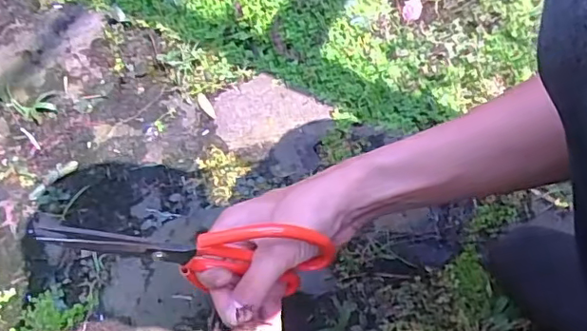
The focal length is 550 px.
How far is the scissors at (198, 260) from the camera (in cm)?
37.8
